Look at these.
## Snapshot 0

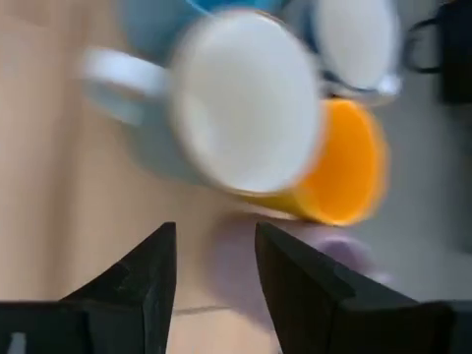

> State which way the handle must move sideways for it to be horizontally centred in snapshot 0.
Right
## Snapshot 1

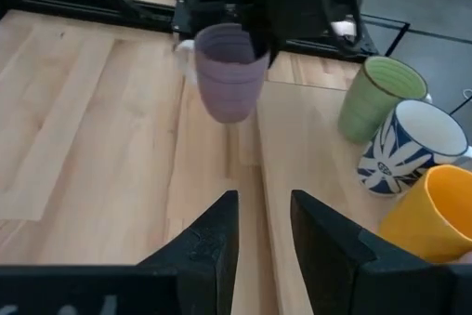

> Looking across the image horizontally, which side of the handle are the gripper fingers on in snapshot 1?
Left
